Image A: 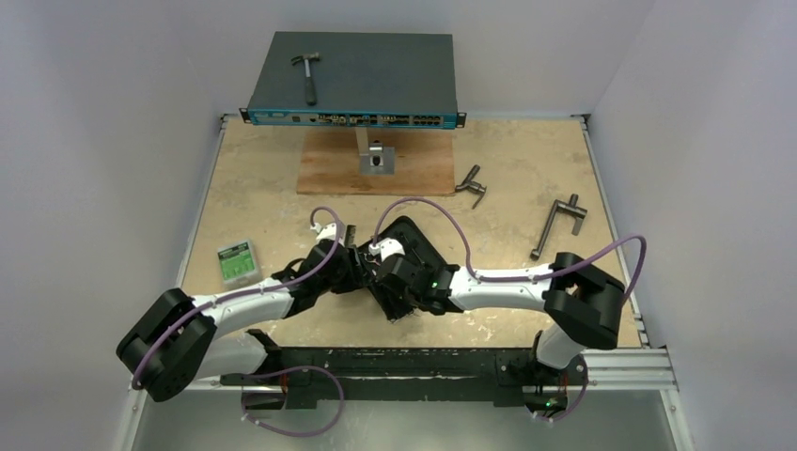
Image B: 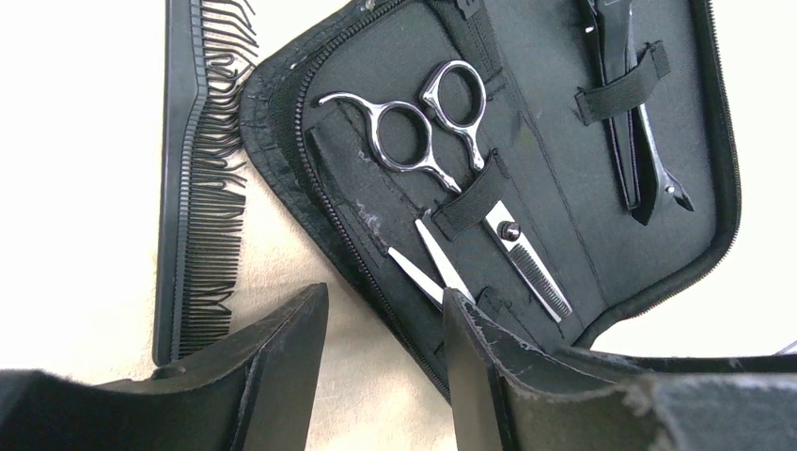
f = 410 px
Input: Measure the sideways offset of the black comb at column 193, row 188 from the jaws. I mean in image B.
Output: Left by 5.8 cm
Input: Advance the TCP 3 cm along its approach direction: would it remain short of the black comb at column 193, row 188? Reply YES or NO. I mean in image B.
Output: NO
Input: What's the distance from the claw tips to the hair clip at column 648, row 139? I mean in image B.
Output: 13.9 cm
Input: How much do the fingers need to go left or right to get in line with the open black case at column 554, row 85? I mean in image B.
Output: Right by 7.4 cm
